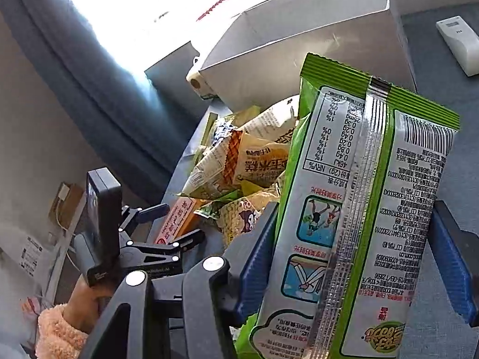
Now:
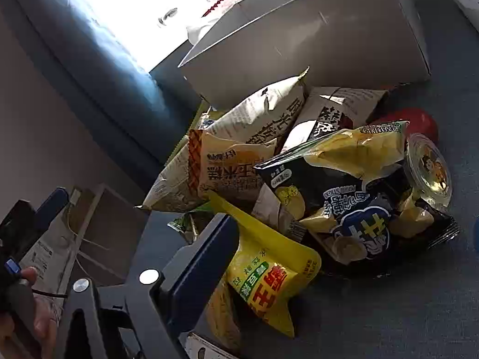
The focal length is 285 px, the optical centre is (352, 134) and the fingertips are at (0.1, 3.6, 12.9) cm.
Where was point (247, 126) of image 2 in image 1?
[276, 128]
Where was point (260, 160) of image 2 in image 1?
[289, 157]
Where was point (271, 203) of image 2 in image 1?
[302, 193]
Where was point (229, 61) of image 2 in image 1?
[246, 70]
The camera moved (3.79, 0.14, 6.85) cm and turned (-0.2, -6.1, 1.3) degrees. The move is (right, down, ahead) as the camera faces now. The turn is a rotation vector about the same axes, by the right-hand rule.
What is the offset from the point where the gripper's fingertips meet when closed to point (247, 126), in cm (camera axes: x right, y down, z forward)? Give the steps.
Same point in image 1: (276, 128)
Lens distortion: small
With the camera's turn undone = (276, 128) rotated by (0.2, 6.1, -1.3) degrees = (308, 128)
Disparity in x = 308 - 247 = 61 px
Pixels from centre = 308 - 352 = -44 px
Depth = (focal length * move right - pixels from centre * move ahead) / disparity = (285 * 3.79 - (-44) * 6.85) / 61 = (1080.15 - (-301.4)) / 61 = 1381.55 / 61 = 22.6 cm
Right of the camera: about -8.7 cm
Down from the camera: about -0.7 cm
From the fingertips = (right, down, depth) - fingertips = (-8.7, -0.7, 22.6) - (0.1, 3.6, 12.9) = (-8.8, -4.3, 9.7) cm
If I closed now, would that point be between the fingertips? no
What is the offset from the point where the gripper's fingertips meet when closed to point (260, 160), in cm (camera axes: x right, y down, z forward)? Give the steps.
Same point in image 1: (289, 157)
Lens distortion: small
With the camera's turn undone = (289, 157) rotated by (0.2, 6.1, -1.3) degrees = (321, 157)
Disparity in x = 321 - 260 = 61 px
Pixels from centre = 321 - 352 = -31 px
Depth = (focal length * move right - pixels from centre * move ahead) / disparity = (285 * 3.79 - (-31) * 6.85) / 61 = (1080.15 - (-212.35)) / 61 = 1292.5 / 61 = 21.2 cm
Right of the camera: about -7.1 cm
Down from the camera: about 2.0 cm
From the fingertips = (right, down, depth) - fingertips = (-7.1, 2.0, 21.2) - (0.1, 3.6, 12.9) = (-7.2, -1.6, 8.3) cm
If I closed now, would that point be between the fingertips? no
